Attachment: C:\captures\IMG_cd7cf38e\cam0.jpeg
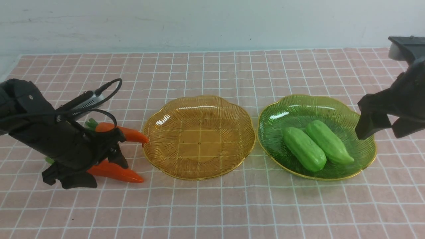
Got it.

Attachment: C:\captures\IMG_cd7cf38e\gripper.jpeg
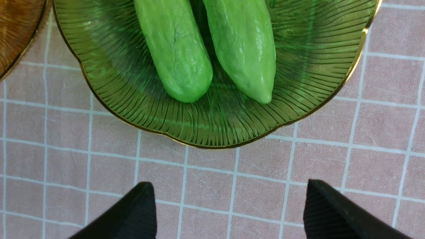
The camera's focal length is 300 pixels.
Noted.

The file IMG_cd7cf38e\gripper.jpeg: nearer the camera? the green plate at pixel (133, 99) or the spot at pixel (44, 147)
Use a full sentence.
Comparing the green plate at pixel (133, 99) and the spot at pixel (44, 147), the smaller distance from the camera belongs to the green plate at pixel (133, 99).

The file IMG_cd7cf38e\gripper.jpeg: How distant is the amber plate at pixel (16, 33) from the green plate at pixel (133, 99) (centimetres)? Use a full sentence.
A string stretched from the green plate at pixel (133, 99) to the amber plate at pixel (16, 33) would measure 13.9 cm.

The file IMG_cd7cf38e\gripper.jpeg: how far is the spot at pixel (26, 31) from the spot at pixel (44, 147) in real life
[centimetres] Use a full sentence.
From the spot at pixel (44, 147) to the spot at pixel (26, 31) it is 11.4 cm.

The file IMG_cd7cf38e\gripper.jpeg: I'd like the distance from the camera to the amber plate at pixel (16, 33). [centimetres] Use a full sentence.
The picture puts the amber plate at pixel (16, 33) at a depth of 29.1 cm.

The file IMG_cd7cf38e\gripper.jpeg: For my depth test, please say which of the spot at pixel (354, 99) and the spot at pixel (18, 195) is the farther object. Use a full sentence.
Of the spot at pixel (354, 99) and the spot at pixel (18, 195), the camera is farther from the spot at pixel (18, 195).

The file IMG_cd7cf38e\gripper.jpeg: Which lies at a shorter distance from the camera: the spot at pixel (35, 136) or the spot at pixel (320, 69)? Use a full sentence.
In the comparison between the spot at pixel (35, 136) and the spot at pixel (320, 69), the closer to the camera is the spot at pixel (320, 69).

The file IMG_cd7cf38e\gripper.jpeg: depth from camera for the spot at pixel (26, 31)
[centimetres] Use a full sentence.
The camera is separated from the spot at pixel (26, 31) by 28.7 cm.

